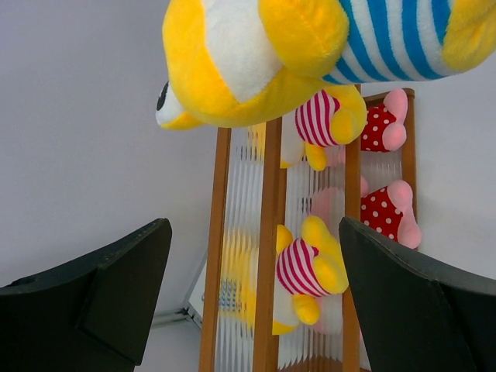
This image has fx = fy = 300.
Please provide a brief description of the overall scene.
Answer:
Several soft toys are placed in a brown-framed rack with translucent, ribbed panels, set against a plain pale background. Some toys are yellow and white with pink-striped clothing, while others are pink with red, white-spotted clothing. A larger yellow and white toy with blue stripes is in the foreground, and two black gripper fingers extend into view from below.
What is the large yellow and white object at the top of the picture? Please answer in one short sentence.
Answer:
It is a plush toy with blue and white stripes.
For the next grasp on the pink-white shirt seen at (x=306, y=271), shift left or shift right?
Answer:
right
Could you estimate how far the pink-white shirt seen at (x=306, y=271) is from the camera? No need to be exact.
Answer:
0.37 m
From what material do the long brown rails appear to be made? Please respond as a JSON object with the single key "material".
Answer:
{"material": "wood"}
